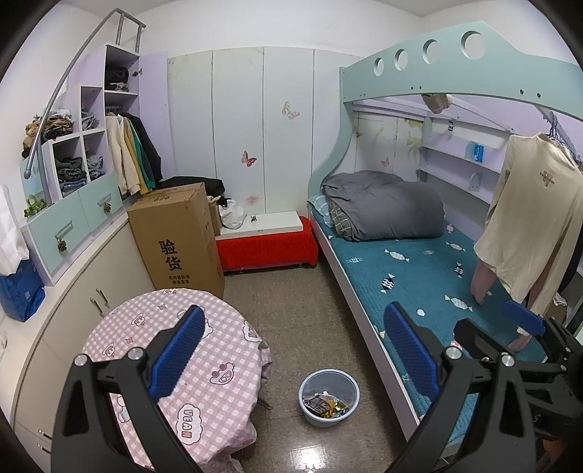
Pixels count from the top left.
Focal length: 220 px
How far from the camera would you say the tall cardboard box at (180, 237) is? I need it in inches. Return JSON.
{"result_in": 46.5}
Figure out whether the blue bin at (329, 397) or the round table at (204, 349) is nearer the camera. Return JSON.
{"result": "round table"}
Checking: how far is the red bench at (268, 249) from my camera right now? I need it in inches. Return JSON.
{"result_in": 68.3}
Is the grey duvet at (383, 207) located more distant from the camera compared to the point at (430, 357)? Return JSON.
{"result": true}
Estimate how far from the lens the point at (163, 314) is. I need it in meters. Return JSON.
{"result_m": 0.567}
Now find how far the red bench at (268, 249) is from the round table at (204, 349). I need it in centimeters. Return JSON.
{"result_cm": 127.7}
